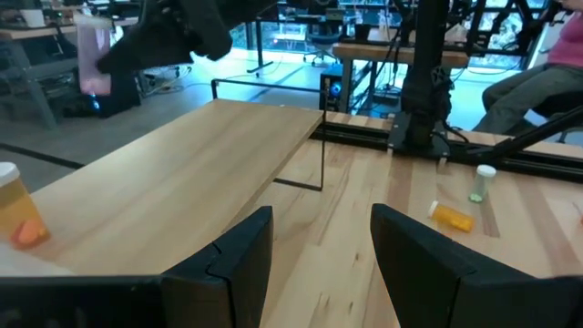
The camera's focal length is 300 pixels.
Distance from the fingertips to the white cap seen at (9,169): 21.9 cm.
